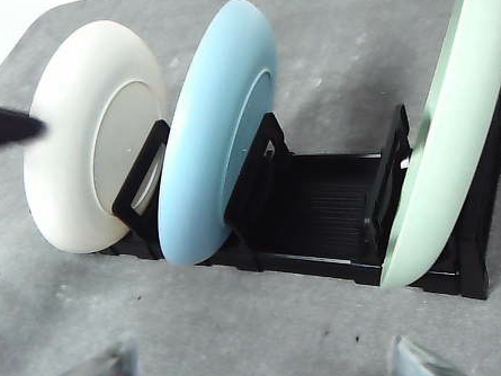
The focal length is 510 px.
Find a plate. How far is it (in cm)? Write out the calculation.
Location: (100, 96)
Opposite edges: (55, 245), (123, 27)
Span in pixels = √((123 − 55)² + (245 − 27)²) = 228 px
Real span ≈ 19.2 cm
Depth = focal length × real span ÷ span in pixels = 510 × 19.2 ÷ 228 = 42.9 cm
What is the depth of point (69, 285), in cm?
53.0
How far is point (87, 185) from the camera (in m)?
0.420
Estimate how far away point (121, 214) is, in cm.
44.5
